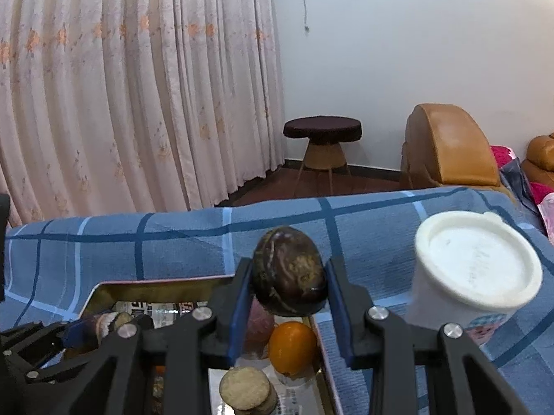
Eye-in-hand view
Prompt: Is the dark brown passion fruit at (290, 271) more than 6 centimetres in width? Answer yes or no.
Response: No.

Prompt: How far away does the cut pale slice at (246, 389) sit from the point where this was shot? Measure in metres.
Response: ~0.123 metres.

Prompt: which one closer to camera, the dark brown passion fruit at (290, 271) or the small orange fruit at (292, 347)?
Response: The dark brown passion fruit.

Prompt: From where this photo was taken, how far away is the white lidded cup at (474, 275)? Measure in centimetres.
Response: ~11.5 centimetres.

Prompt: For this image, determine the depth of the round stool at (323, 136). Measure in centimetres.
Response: ~183.4 centimetres.

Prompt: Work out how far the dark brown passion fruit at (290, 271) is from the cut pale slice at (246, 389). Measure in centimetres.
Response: ~9.2 centimetres.

